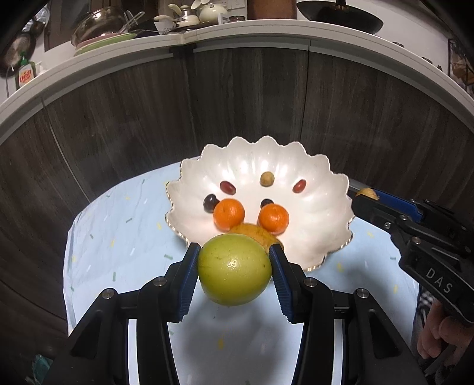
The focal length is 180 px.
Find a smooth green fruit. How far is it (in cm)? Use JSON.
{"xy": [234, 266], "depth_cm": 9.2}
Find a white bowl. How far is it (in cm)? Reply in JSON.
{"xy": [321, 214], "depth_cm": 27.6}
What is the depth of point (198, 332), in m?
0.177
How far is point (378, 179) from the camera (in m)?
0.380
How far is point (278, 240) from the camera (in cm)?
23.0
